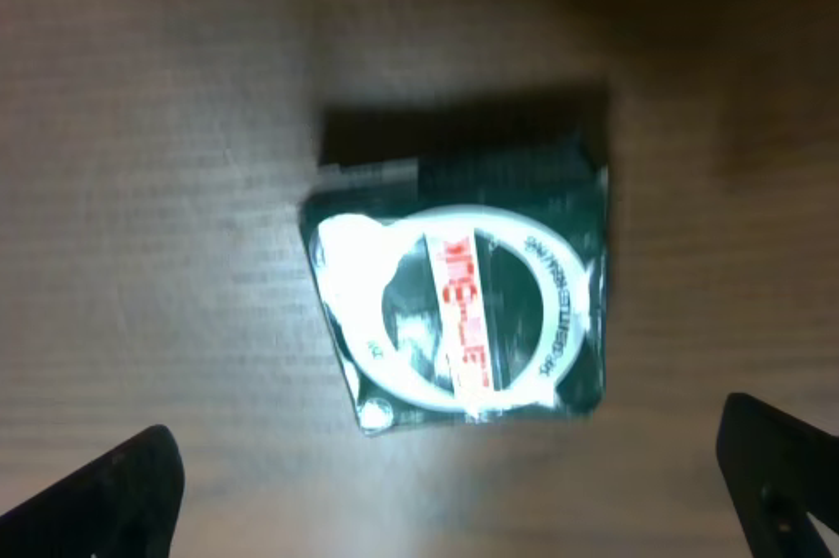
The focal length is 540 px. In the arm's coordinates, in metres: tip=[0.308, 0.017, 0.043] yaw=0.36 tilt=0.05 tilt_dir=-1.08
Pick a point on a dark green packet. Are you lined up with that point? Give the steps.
Dark green packet: pixel (443, 236)
Where the gripper would land: (429, 349)
Gap right in the image ≈ 0.003 m
Gap up in the image ≈ 0.029 m
Image right, in the arm's axes = (cos(yaw), sin(yaw)) = (cos(0.36), sin(0.36)) = (0.936, 0.352)
Image up, in the arm's axes = (-sin(yaw), cos(yaw)) = (-0.352, 0.936)
Move = gap right × image right + gap up × image up = 0.003 × (0.936, 0.352) + 0.029 × (-0.352, 0.936) = (-0.007, 0.028) m
Goal = tip + move = (0.308, 0.017) + (-0.007, 0.028) = (0.301, 0.045) m
Distance to move = √((-0.007)² + 0.028²) = 0.029 m
Lined up (within 0.02 m)? 0.029 ≥ 0.02, so no
